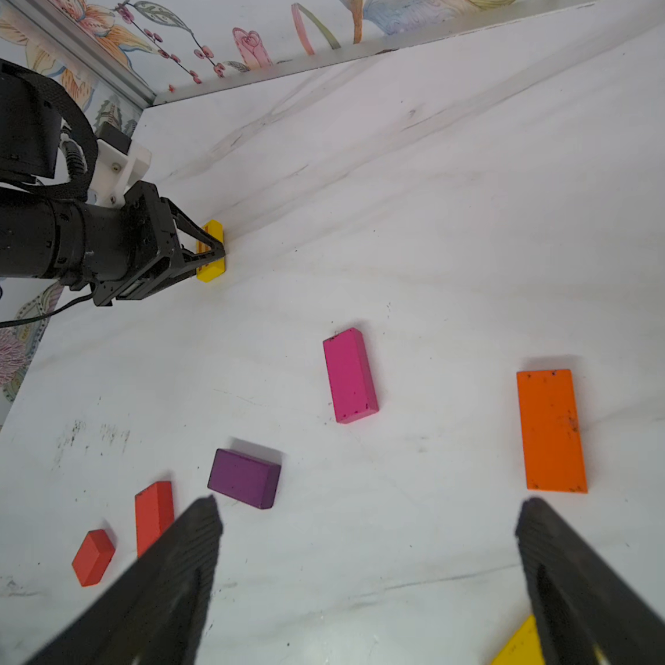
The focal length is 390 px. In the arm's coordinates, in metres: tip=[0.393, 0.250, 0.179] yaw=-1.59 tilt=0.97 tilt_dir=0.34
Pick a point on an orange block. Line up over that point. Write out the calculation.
Orange block: pixel (551, 429)
Spot straight below the gripper: (495, 505)
Gap right in the image ≈ 0.037 m
Gap up in the image ≈ 0.037 m
Image right, in the arm's axes = (cos(yaw), sin(yaw)) = (cos(-1.59), sin(-1.59)) = (-0.019, -1.000)
Image up, in the arm's axes = (-sin(yaw), cos(yaw)) = (1.000, -0.019)
Move = gap right * image right + gap up * image up = 0.037 * (-0.019, -1.000) + 0.037 * (1.000, -0.019) = (0.036, -0.038) m
New position = tip + move = (0.393, 0.250) + (0.036, -0.038) = (0.429, 0.212) m
Length of the move = sqrt(0.036^2 + (-0.038)^2) = 0.052 m
Lined up already (within 0.02 m)? 0.052 >= 0.02, so no
